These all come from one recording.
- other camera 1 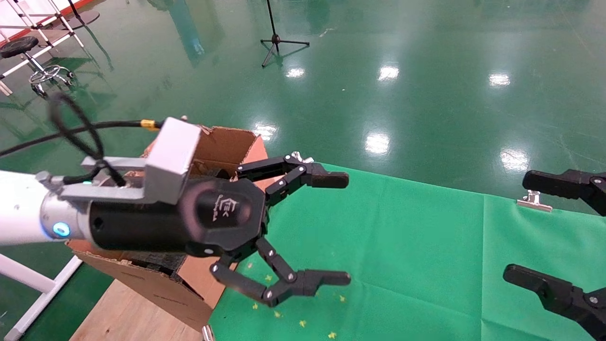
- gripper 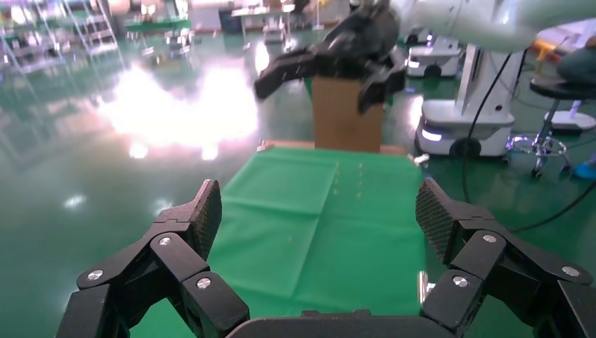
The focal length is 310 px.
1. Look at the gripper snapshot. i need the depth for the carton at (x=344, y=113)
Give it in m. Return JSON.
{"answer_m": 1.73}
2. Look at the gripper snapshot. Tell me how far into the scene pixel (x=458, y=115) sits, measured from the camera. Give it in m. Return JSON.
{"answer_m": 2.21}
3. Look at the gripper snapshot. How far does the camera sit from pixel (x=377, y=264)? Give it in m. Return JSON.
{"answer_m": 0.71}
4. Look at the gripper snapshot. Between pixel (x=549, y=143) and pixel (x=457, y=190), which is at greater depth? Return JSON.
{"answer": "pixel (x=549, y=143)"}
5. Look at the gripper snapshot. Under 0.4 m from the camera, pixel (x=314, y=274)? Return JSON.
{"answer": false}
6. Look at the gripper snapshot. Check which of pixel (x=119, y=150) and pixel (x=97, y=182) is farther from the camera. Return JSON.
{"answer": "pixel (x=119, y=150)"}
